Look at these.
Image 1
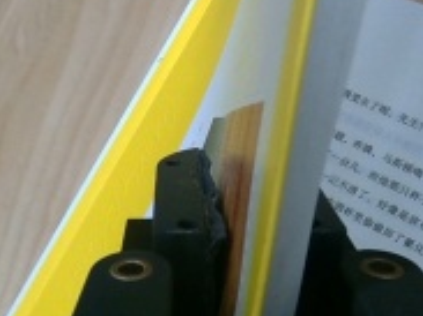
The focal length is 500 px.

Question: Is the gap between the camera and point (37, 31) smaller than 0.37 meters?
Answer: yes

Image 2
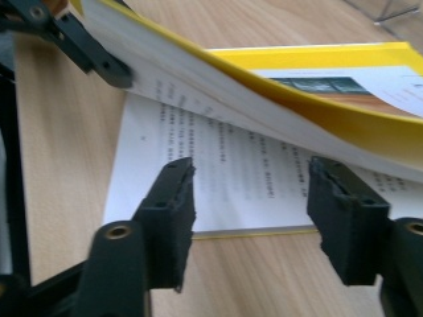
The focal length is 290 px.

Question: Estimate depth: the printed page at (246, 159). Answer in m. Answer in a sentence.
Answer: The picture puts the printed page at (246, 159) at a depth of 0.189 meters.

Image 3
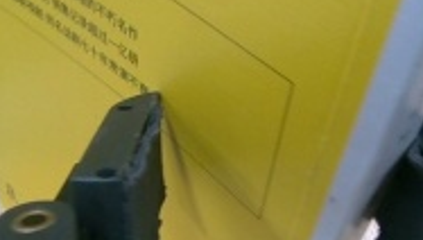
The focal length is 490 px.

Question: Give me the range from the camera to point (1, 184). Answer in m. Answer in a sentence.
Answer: The range from the camera to point (1, 184) is 0.219 meters.

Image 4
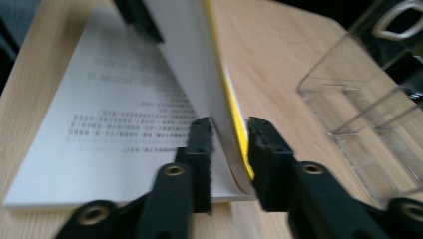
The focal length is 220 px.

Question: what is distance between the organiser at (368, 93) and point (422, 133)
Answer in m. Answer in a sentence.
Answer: Going straight from the organiser at (368, 93) to point (422, 133) covers 0.099 meters.

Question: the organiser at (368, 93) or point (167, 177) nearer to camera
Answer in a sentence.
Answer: Between the organiser at (368, 93) and point (167, 177), the one closer to the camera is point (167, 177).

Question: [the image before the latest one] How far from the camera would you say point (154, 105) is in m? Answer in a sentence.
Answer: Point (154, 105) is at a depth of 0.091 meters.

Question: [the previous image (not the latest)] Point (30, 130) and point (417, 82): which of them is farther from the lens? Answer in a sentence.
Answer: Of the pair point (30, 130) and point (417, 82), the one farther out is point (30, 130).

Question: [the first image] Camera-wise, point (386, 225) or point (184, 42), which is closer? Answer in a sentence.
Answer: Looking at point (386, 225) and point (184, 42), the camera sits closer to point (386, 225).

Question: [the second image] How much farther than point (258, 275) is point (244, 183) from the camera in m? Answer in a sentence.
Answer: The depth gap between point (258, 275) and the farther point (244, 183) is 0.028 meters.

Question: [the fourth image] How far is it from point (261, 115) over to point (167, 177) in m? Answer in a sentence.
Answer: A straight line from point (261, 115) to point (167, 177) would be 0.187 meters long.

